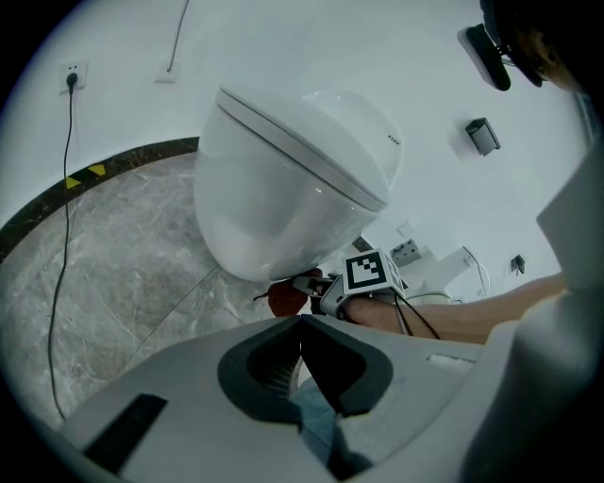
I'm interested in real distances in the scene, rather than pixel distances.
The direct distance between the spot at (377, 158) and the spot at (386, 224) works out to 0.540 m.
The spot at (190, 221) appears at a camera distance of 0.426 m.
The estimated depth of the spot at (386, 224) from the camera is 0.837 m.
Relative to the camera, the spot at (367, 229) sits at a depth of 0.902 m.
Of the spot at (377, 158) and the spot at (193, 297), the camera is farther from the spot at (377, 158).
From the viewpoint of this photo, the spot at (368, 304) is 0.171 m away.
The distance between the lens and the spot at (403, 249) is 0.454 m.
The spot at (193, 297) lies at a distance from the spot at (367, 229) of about 0.965 m.
